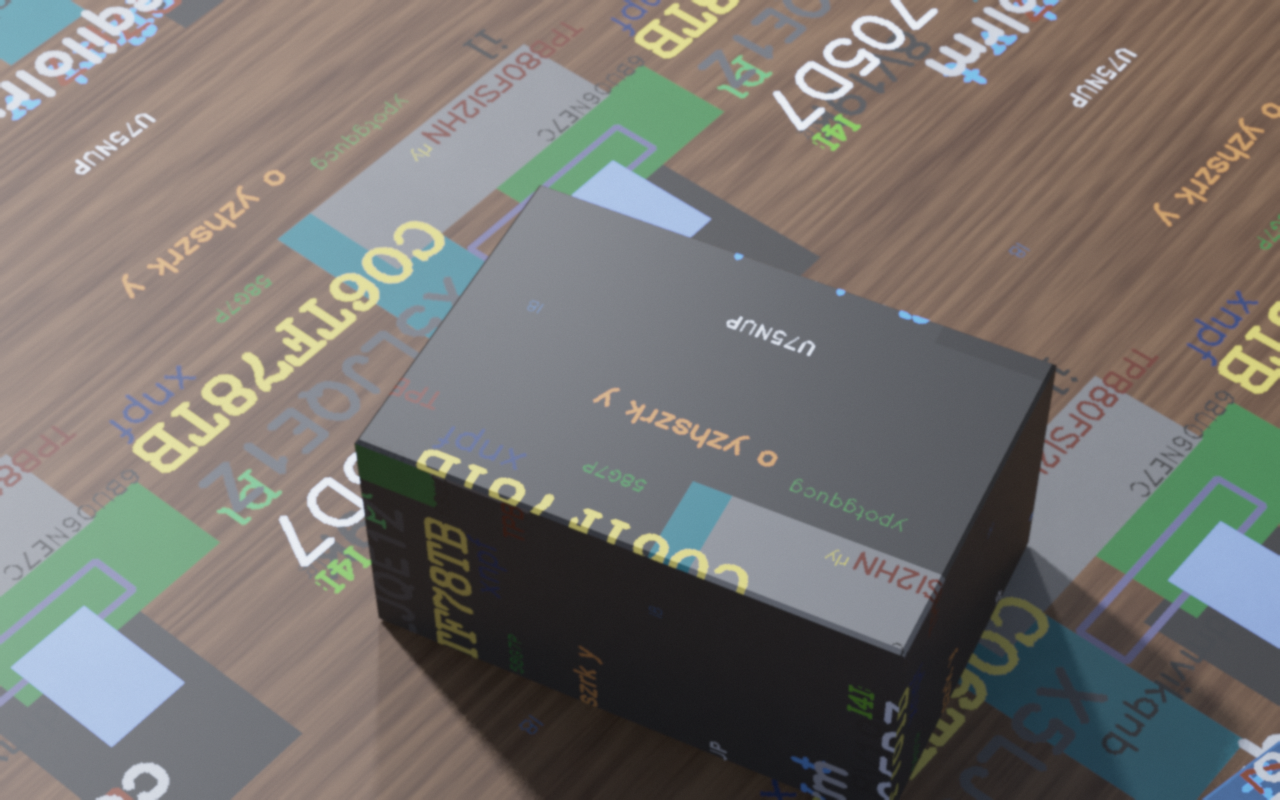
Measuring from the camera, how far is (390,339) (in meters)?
0.639

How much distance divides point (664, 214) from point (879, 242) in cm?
5.1

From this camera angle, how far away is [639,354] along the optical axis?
0.556 m

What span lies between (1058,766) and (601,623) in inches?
3.85

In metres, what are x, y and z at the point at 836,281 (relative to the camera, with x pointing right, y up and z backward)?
(0.046, 0.028, -0.650)

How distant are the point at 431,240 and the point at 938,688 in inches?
6.99

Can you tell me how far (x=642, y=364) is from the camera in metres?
0.555

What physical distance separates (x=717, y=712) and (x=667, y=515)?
0.154 ft

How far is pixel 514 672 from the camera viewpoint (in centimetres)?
57.8

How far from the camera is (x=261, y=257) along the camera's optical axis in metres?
0.656

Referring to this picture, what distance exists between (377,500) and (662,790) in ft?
0.268

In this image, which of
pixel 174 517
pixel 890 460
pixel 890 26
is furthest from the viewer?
pixel 890 26

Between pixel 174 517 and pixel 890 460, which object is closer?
pixel 890 460

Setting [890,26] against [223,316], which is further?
[890,26]

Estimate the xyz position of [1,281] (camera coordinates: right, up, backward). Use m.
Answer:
(-0.149, 0.028, -0.652)

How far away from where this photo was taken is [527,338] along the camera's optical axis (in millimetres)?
559

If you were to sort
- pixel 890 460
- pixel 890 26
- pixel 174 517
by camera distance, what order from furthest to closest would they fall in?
pixel 890 26 → pixel 174 517 → pixel 890 460

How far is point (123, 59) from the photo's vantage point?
2.299 feet

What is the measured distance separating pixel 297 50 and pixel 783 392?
20.9 cm

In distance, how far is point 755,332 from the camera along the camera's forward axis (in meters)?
0.560

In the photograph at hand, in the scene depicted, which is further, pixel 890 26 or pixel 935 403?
pixel 890 26

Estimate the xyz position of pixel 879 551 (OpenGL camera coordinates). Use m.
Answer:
(0.045, -0.028, -0.524)

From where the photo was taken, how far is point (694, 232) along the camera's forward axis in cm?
66.0
